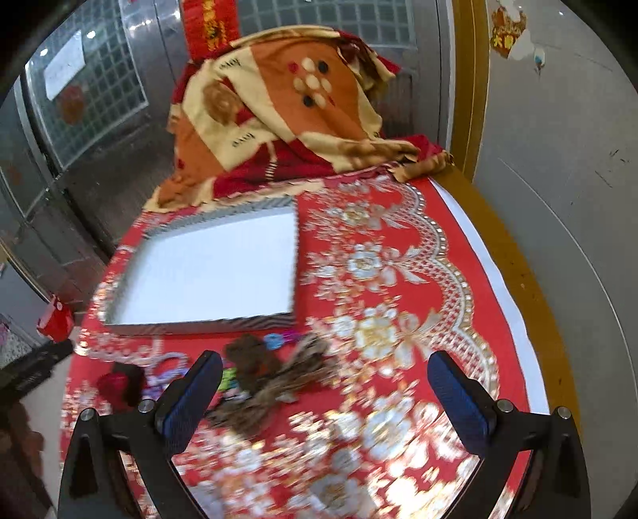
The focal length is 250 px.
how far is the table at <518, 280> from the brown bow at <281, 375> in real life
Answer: 0.344 m
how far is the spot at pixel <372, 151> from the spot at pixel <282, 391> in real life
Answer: 0.475 m
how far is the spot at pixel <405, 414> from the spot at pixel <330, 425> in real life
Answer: 0.074 m
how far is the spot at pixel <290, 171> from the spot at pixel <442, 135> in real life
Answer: 0.549 m
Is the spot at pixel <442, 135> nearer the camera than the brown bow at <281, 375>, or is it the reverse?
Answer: the brown bow at <281, 375>
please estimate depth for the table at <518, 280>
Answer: 0.275 m
